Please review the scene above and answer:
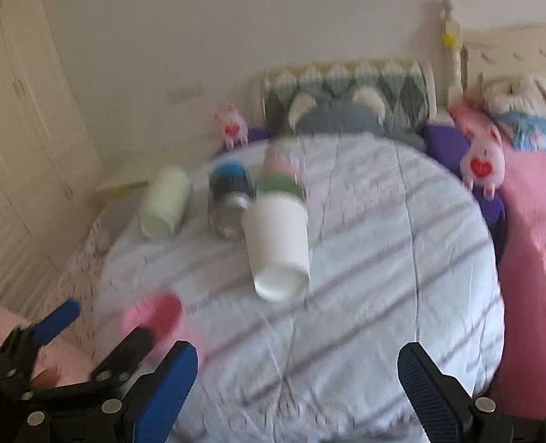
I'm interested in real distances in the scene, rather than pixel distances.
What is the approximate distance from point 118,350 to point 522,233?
2.316 feet

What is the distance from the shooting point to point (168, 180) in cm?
43.8

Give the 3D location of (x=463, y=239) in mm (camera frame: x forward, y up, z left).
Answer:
(281, -13, -212)

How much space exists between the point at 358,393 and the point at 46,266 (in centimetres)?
200.9

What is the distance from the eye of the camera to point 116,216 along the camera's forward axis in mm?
1273

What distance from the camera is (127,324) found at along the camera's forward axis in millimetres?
218

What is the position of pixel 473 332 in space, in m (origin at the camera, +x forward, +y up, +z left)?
(0.215, -0.098, -0.187)

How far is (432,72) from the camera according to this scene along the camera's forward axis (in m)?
0.97

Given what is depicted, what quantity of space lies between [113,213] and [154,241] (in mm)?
1053

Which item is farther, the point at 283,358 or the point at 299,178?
the point at 299,178

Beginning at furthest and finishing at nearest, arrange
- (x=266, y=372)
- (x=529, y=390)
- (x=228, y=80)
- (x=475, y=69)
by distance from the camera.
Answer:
(x=228, y=80) > (x=475, y=69) > (x=529, y=390) > (x=266, y=372)

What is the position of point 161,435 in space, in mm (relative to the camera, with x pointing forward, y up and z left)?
(70, -65, 37)

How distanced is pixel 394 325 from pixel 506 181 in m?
0.65

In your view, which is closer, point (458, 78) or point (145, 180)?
point (458, 78)

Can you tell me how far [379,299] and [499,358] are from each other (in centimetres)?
27.3

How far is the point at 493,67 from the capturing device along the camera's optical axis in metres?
0.87

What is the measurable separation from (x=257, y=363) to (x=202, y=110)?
5.050ft

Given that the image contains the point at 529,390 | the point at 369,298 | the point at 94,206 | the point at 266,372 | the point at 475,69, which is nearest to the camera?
the point at 266,372

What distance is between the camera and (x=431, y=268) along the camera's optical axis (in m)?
0.26

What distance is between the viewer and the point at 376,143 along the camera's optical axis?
0.52 metres

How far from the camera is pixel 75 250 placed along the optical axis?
172.9cm

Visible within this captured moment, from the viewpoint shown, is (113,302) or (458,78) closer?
(113,302)

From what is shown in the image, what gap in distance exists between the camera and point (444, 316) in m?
0.22
